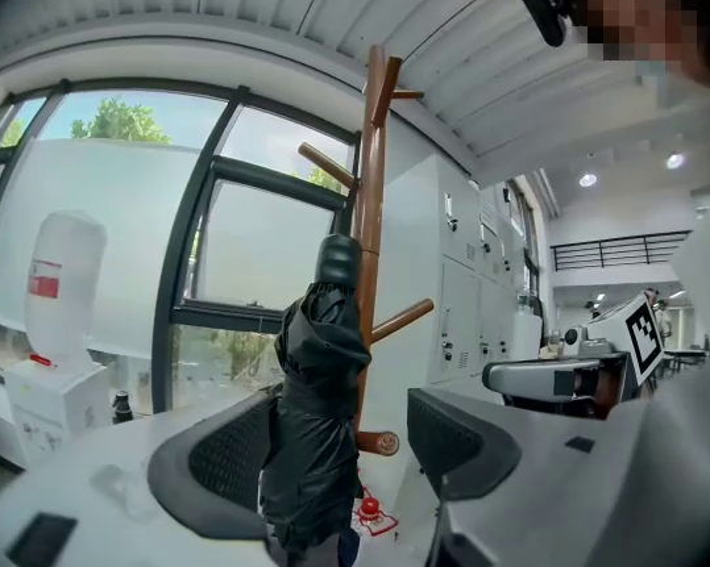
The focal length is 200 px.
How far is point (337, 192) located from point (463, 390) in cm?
132.5

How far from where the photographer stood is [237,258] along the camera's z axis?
102.7cm

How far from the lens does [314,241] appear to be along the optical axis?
4.184 ft

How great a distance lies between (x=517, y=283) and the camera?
3.739 ft

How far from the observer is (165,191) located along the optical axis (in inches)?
29.79

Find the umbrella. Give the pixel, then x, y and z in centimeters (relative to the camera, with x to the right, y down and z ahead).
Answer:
[314,433], at (-2.8, 10.8, 11.9)

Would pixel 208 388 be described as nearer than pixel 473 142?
Yes

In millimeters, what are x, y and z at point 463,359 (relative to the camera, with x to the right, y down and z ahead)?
(430, 296, 708)

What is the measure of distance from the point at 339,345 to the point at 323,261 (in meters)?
0.07

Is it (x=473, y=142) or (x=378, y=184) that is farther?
(x=473, y=142)

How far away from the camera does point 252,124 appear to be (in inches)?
41.66

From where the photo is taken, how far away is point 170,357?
0.71 meters

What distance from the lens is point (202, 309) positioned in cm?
81.3

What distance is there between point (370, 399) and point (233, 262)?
3.323 feet

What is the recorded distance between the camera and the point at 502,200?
7.884 feet

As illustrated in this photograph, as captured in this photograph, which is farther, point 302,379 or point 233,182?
point 233,182

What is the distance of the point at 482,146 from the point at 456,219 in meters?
1.69

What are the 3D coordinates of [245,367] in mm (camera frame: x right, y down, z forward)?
(-611, 473, 963)
